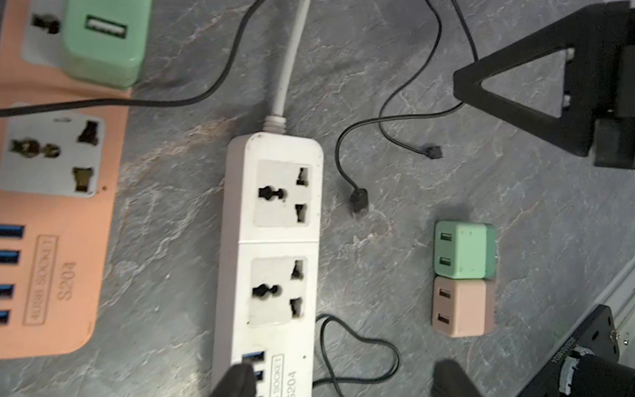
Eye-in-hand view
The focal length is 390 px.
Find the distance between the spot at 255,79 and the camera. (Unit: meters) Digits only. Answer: 0.242
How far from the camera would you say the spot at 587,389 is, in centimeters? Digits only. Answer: 38.2
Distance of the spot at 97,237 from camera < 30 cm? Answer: Yes.
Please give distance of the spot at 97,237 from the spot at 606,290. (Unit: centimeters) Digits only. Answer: 53.7
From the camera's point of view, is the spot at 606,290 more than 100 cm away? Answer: No.
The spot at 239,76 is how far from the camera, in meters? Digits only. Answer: 0.237
